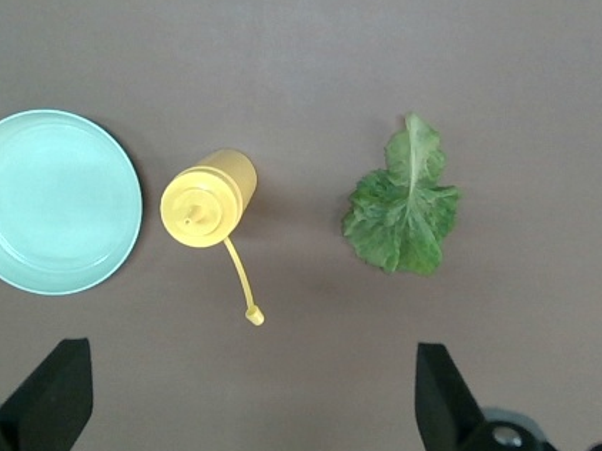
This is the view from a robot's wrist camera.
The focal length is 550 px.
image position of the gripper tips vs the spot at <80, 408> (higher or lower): higher
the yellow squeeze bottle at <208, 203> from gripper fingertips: 10.5 inches
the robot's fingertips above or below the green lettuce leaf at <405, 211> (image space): below
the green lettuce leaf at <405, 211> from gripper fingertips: 17.2 inches
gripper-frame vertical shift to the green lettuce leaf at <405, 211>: 1.9 inches down
